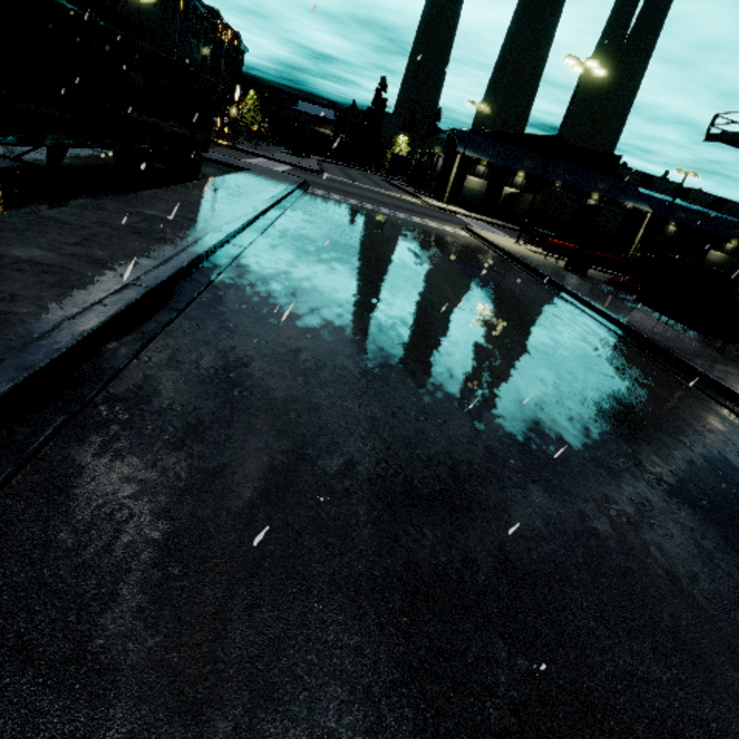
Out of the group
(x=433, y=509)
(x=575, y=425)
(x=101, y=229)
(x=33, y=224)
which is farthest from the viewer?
(x=101, y=229)

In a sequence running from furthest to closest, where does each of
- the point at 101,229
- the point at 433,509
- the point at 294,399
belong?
the point at 101,229, the point at 294,399, the point at 433,509

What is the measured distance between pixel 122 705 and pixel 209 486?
176cm

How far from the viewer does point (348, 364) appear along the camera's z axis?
23.1 feet

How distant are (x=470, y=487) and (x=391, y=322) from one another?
202 inches

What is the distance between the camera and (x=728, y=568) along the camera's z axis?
480 cm

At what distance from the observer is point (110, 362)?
514 cm

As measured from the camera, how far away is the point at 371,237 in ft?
63.7

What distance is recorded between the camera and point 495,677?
2.95 metres

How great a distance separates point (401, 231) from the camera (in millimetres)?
24049

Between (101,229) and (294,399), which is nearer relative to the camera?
(294,399)

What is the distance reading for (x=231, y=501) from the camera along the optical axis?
379 centimetres

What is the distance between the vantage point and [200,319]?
23.3ft

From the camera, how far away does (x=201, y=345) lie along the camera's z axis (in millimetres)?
6291

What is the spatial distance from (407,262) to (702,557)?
42.3 feet

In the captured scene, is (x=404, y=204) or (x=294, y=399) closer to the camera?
(x=294, y=399)

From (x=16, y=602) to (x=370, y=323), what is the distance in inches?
278

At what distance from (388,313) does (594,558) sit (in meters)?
6.61

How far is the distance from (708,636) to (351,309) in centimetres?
729

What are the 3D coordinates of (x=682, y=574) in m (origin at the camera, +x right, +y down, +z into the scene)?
(2.92, 1.91, 4.49)

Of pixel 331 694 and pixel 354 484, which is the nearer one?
pixel 331 694

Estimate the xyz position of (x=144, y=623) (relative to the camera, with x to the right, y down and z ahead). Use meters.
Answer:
(-1.27, 1.44, 2.68)

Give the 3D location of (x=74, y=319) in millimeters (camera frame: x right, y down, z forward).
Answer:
(-3152, -526, 5340)
